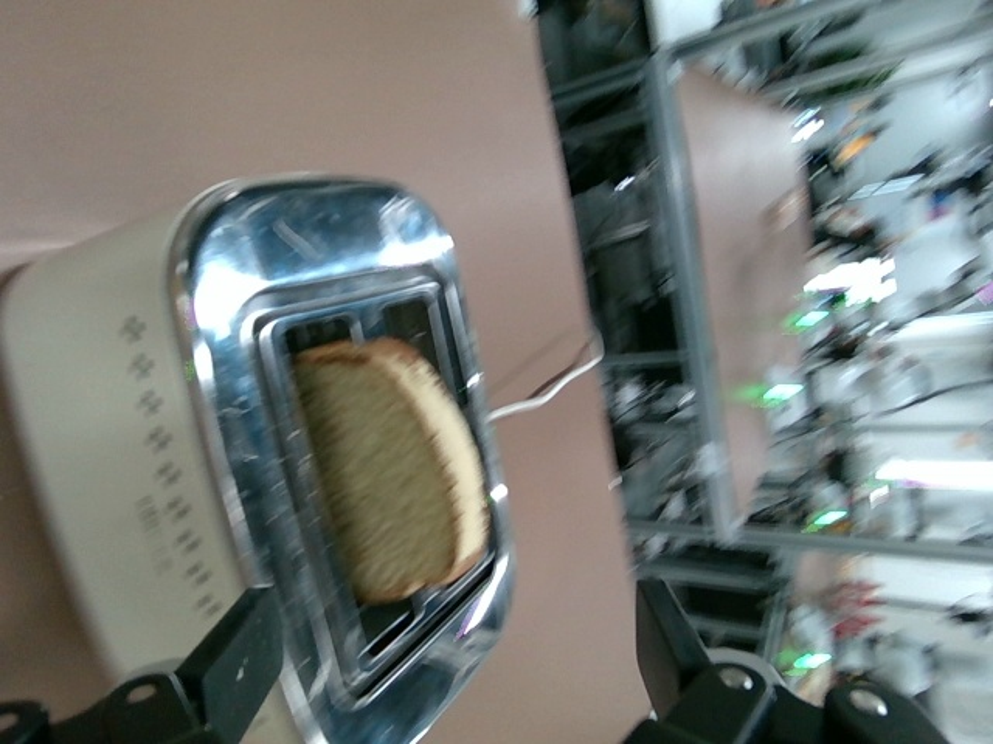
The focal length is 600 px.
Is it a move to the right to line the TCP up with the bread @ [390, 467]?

no

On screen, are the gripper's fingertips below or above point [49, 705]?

above

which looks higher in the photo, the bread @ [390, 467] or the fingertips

the bread @ [390, 467]

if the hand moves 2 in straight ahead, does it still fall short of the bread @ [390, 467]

yes

